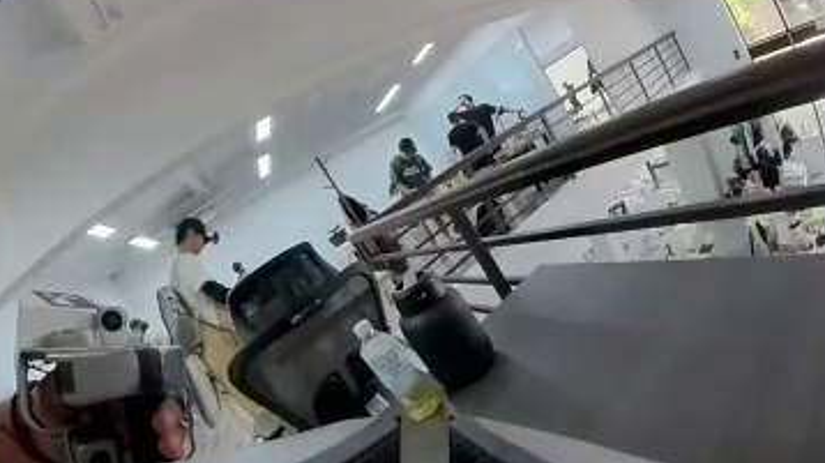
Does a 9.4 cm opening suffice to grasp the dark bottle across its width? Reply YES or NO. NO
